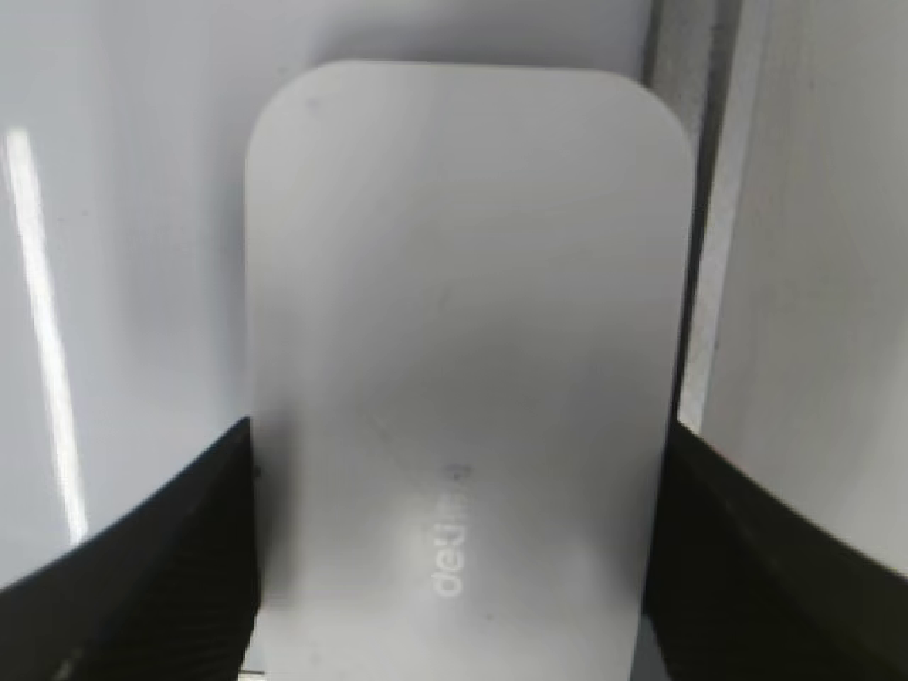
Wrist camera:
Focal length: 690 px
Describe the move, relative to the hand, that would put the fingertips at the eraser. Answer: I'd say 0.1 inches to the right, 1.1 inches up and 0.6 inches back.
